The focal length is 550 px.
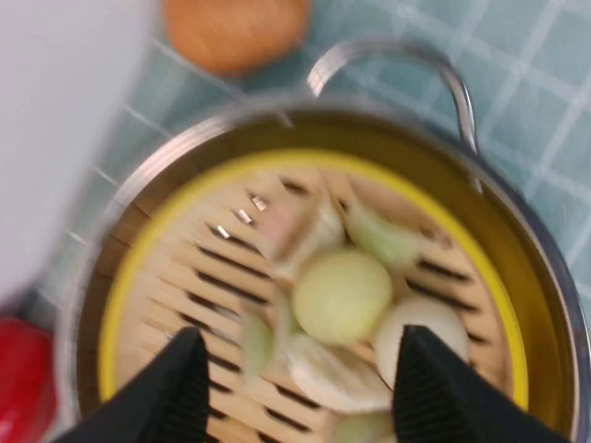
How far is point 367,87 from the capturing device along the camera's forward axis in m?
0.336

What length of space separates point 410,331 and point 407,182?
6.50 inches

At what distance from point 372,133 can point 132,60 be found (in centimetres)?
17.8

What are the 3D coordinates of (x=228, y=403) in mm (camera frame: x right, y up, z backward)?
(-38, -102, -310)

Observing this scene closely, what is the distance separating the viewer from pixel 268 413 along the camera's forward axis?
0.306m

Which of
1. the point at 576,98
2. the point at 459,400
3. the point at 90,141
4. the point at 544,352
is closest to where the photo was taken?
the point at 459,400

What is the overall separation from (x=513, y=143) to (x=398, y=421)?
0.245 meters

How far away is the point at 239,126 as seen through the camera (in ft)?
0.913

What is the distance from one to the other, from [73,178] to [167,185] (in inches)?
4.05

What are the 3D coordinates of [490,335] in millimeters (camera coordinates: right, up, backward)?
(95, -56, -273)

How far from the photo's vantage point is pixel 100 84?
13.28 inches

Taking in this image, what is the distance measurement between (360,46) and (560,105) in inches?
4.95

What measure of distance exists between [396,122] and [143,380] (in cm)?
19.8

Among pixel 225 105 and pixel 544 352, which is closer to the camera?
pixel 544 352

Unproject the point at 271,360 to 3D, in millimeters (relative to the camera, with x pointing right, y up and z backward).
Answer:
(-13, -76, -300)

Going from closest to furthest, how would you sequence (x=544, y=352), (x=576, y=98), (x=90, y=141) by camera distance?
(x=544, y=352) < (x=576, y=98) < (x=90, y=141)

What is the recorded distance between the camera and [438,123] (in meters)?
0.326

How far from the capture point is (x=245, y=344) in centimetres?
30.0

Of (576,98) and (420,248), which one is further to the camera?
(576,98)

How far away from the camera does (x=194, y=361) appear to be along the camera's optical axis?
10.1cm

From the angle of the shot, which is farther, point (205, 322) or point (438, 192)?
point (205, 322)

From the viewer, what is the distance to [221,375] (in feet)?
1.022

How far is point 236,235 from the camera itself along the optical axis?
0.314 metres
